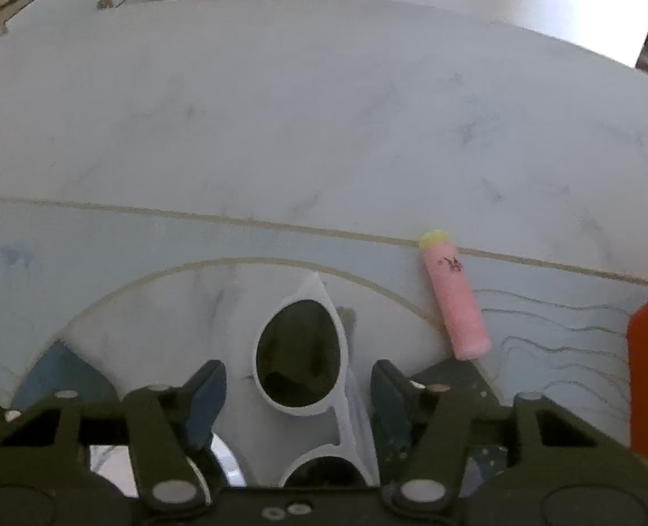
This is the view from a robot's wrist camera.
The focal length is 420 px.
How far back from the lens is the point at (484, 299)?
0.186 metres.
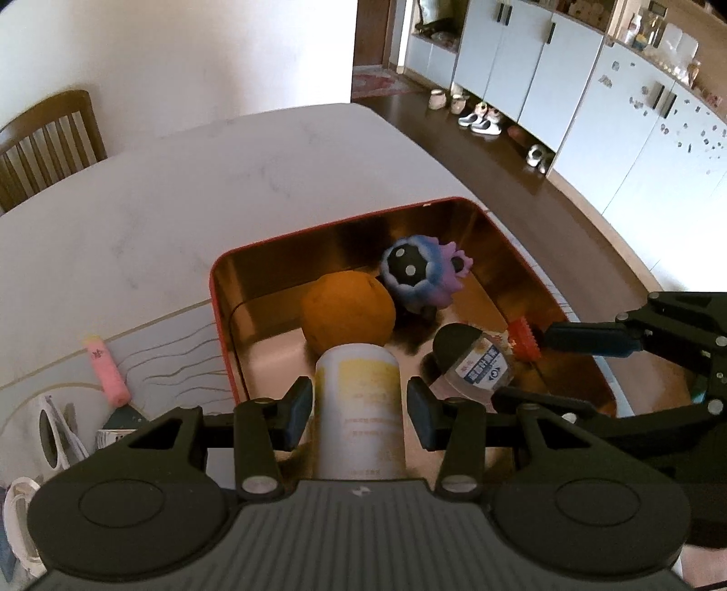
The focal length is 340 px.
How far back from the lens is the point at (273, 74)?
0.890 metres.
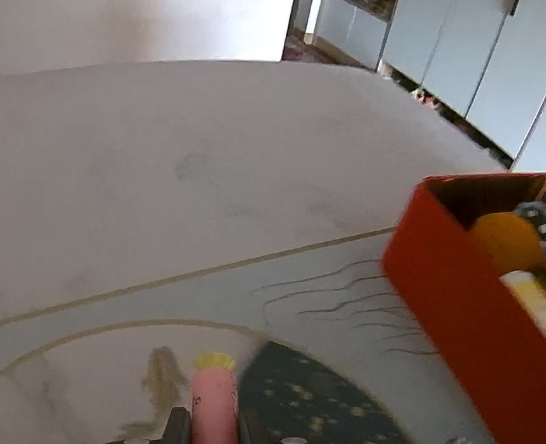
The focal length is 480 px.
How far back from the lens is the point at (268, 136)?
0.389 metres.
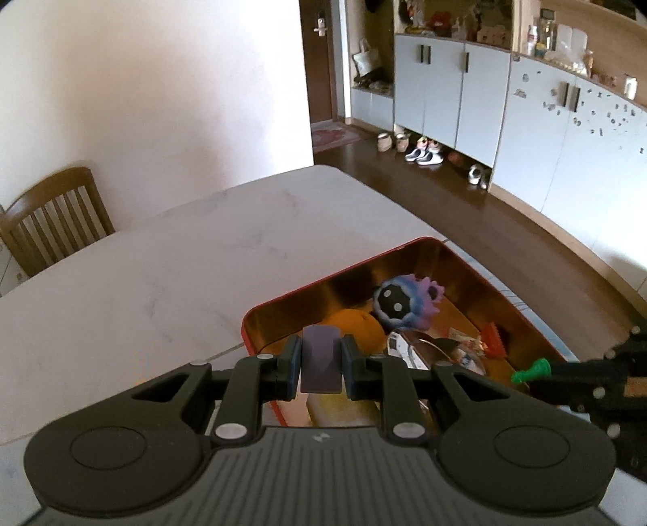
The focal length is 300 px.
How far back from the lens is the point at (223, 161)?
1.061 metres.
